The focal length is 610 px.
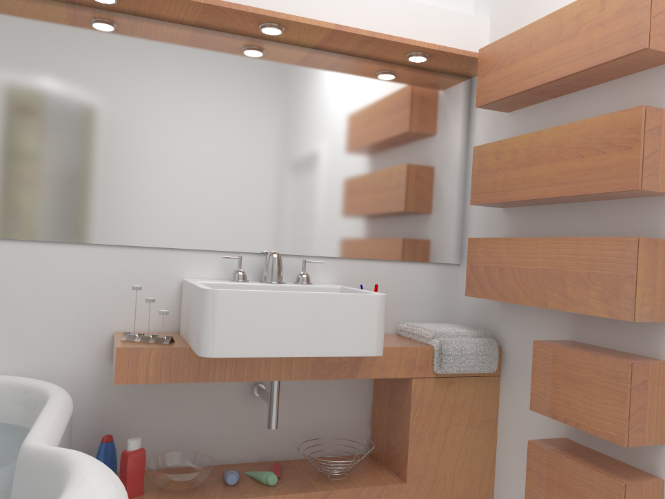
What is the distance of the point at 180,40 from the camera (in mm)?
2416

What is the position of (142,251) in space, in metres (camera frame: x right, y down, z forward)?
(-0.74, 0.01, 2.39)

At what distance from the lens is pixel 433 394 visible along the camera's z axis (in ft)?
8.03

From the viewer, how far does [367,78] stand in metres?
2.71

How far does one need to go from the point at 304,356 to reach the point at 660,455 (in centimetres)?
113

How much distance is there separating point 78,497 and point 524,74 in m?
2.00

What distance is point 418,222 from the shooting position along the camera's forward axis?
9.21 ft

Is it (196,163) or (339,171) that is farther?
(339,171)

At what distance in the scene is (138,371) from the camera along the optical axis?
2.05 m

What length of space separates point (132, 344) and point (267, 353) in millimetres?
474

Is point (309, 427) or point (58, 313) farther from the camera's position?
point (309, 427)

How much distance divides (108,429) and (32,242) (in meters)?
0.76

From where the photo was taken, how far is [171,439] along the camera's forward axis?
2.44 meters

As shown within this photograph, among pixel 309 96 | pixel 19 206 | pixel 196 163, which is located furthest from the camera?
pixel 309 96

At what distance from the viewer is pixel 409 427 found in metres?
2.41

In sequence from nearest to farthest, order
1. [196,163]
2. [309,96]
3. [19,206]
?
1. [19,206]
2. [196,163]
3. [309,96]

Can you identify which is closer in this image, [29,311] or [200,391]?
[29,311]

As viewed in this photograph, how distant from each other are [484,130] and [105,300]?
1.77 m

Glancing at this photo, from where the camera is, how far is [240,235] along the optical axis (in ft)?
8.25

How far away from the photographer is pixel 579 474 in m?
1.90

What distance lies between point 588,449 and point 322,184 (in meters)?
1.44

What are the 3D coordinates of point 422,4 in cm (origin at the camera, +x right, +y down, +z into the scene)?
(39, -107, 265)

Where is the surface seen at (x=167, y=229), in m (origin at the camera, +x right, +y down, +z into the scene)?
(-0.65, -0.08, 2.41)
